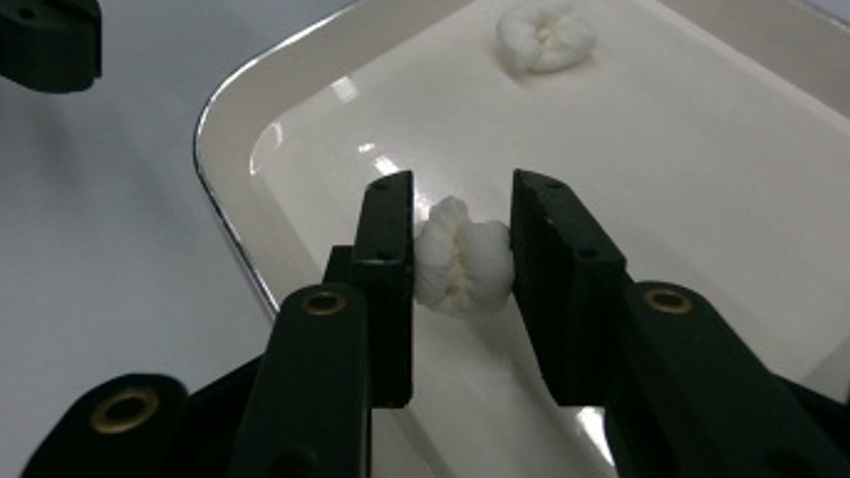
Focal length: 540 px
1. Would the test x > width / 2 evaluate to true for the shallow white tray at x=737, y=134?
Yes
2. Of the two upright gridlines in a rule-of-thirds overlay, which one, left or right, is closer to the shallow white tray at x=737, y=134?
Right
